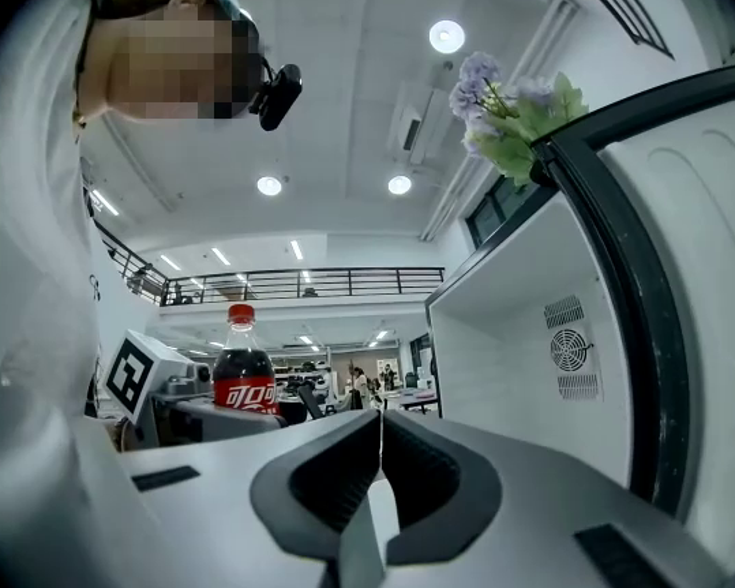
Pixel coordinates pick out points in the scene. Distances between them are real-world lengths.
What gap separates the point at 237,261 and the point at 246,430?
5.889 meters

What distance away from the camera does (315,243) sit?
16.230 feet

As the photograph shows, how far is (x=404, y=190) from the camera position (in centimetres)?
408.1

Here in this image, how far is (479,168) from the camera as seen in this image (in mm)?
3402

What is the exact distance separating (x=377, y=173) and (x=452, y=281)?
13.812 ft

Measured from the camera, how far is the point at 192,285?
4740mm

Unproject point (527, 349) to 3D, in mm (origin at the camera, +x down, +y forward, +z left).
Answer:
(128, 391, -374)

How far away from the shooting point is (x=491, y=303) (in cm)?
42.7

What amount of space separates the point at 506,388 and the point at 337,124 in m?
3.977

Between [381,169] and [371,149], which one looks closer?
[371,149]

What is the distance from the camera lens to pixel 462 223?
14.844 feet

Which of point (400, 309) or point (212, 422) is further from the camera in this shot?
point (400, 309)

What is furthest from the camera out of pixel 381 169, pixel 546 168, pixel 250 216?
pixel 250 216

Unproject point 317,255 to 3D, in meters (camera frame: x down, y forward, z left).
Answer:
(-0.980, 5.193, 1.291)

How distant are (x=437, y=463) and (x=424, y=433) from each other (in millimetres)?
15

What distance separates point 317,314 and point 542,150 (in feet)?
15.257

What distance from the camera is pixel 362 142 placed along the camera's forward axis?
3.233 m

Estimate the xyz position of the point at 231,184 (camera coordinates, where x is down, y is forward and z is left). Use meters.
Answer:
(-2.242, 3.589, 2.795)

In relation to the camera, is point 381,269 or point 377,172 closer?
point 377,172

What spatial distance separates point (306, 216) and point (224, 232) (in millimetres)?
1999

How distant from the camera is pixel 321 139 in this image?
309.2 cm

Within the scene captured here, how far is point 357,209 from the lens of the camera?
4608 mm

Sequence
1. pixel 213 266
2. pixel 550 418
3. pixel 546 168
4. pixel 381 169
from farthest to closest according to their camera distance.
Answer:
1. pixel 213 266
2. pixel 381 169
3. pixel 550 418
4. pixel 546 168
